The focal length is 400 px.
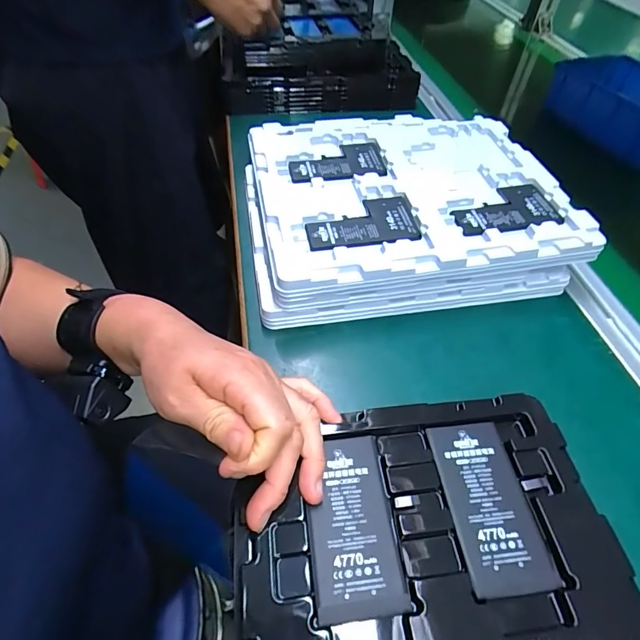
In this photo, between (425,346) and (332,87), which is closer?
(425,346)

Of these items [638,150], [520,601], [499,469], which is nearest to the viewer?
[520,601]

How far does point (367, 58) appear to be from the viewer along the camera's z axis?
24.90 inches

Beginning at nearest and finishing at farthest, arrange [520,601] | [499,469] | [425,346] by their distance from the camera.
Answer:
[520,601] → [499,469] → [425,346]

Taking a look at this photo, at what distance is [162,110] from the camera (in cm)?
53.8

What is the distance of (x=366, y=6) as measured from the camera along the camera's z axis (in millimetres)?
915

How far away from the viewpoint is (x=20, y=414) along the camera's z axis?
0.220 metres

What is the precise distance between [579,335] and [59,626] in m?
0.415

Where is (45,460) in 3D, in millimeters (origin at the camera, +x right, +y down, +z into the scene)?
(-151, 77, 222)

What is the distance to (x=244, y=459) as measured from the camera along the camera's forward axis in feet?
0.716

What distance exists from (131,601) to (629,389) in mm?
413

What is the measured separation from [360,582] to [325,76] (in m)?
0.591

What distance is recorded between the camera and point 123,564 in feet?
0.907

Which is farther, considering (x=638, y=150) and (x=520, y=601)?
(x=638, y=150)

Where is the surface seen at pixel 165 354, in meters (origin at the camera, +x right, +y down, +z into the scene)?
(-0.094, 0.021, 0.244)

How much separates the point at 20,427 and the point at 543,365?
1.194 ft

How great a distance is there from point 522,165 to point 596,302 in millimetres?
152

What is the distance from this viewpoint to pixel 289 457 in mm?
233

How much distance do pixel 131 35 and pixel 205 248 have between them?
1.023 ft

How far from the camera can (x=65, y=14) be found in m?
0.412

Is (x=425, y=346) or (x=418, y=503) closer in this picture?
(x=418, y=503)

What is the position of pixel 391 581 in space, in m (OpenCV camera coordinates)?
(0.040, 0.146, 0.224)

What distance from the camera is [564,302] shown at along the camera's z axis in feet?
1.211
